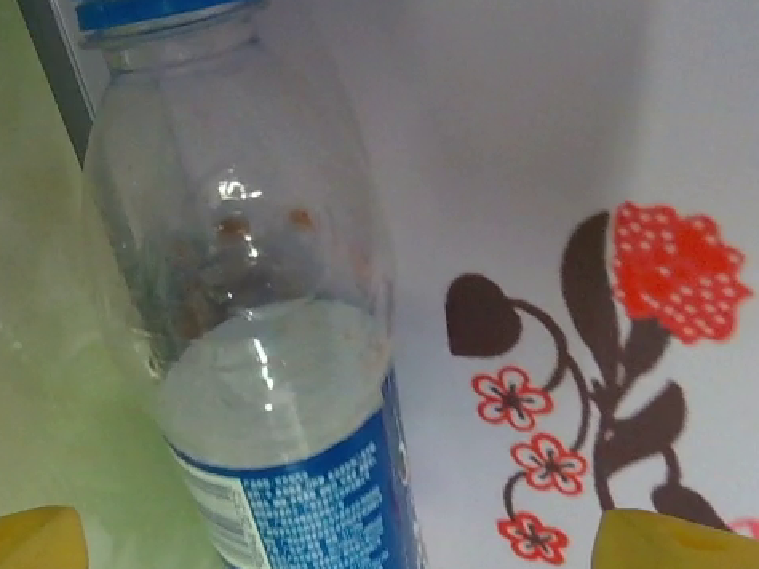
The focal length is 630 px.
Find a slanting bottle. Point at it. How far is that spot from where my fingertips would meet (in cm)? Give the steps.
Where the fingertips would meet: at (337, 501), depth ~ 9.5 cm
Slanting bottle: at (229, 184), depth ~ 11.3 cm
Ahead = object depth - fingertip depth = 11.3 - 9.5 = 1.8 cm
Right of the fingertips ~ -1.9 cm
Down from the fingertips ~ -5.1 cm
Total distance = sqrt(ahead**2 + right**2 + down**2) = sqrt(1.8**2 + (-1.9)**2 + (-5.1)**2) = 5.7 cm
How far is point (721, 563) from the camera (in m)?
0.07
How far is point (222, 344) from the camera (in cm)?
11.6
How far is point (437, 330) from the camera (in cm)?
15.4
